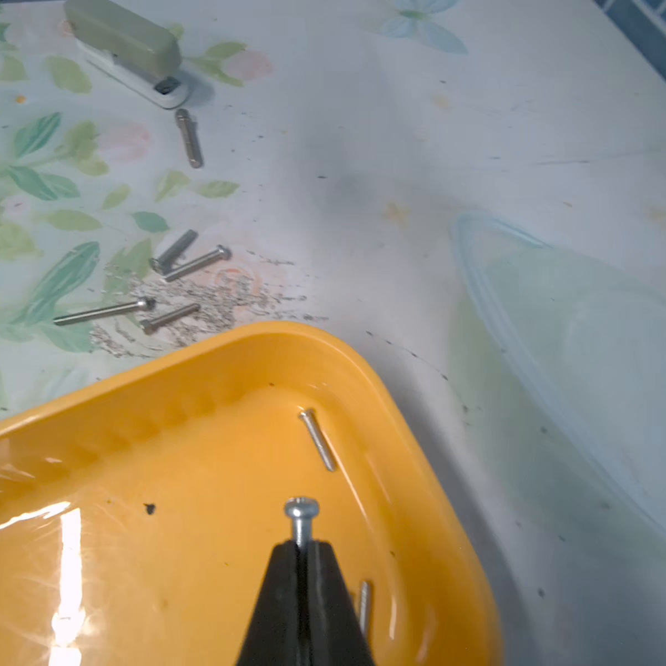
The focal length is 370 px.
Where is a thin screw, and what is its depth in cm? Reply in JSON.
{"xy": [145, 303], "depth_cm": 23.5}
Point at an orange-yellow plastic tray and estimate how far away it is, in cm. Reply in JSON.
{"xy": [75, 537], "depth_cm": 18.5}
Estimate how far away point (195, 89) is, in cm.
32.2
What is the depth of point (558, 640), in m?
0.19
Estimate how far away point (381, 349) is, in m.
0.24
